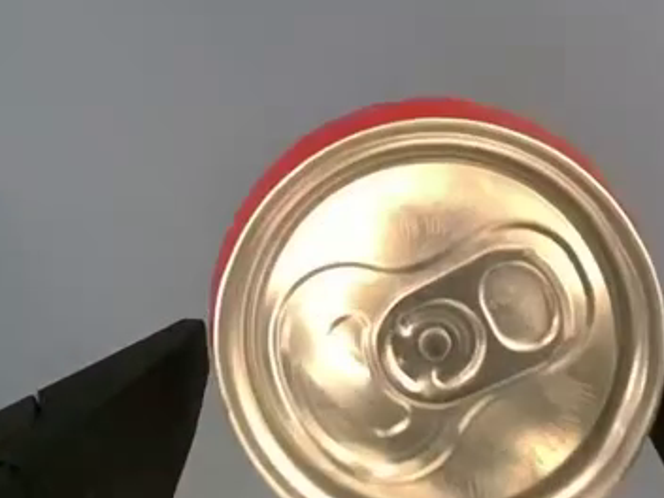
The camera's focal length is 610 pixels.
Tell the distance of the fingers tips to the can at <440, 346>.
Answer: 2.1cm
